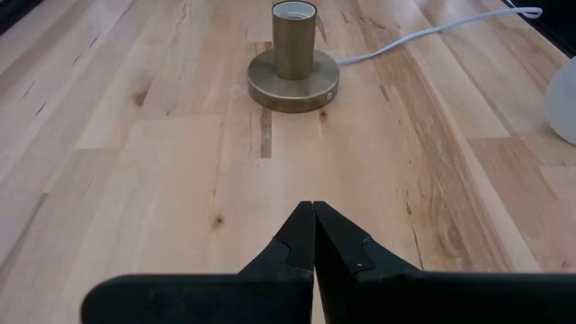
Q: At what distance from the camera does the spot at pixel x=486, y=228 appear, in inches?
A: 8.3 inches
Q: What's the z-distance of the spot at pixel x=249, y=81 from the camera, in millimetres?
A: 301 millimetres
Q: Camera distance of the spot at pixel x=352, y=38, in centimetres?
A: 38.1 centimetres
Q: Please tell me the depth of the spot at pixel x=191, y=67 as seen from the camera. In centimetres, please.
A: 33.9 centimetres
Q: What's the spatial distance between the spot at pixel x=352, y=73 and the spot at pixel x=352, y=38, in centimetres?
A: 8.0 centimetres
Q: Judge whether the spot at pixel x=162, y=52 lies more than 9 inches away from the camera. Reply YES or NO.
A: YES
